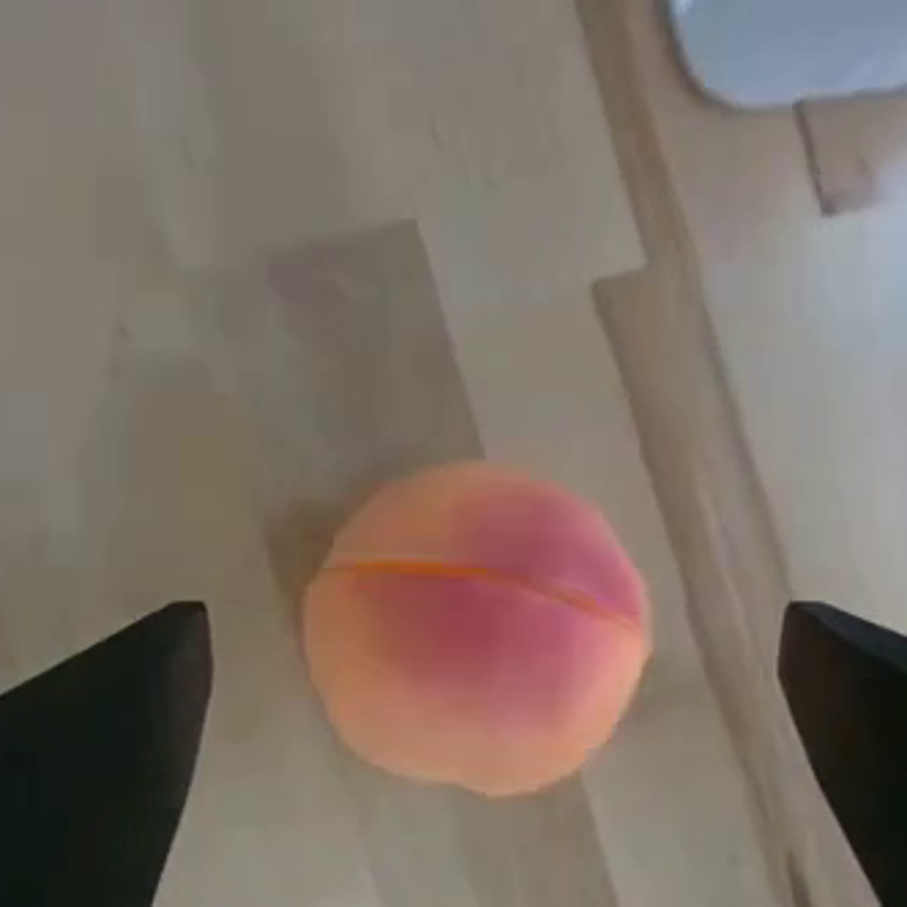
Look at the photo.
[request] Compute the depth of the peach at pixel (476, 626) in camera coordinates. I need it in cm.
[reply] 12.4 cm
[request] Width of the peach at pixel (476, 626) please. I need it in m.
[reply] 0.052 m
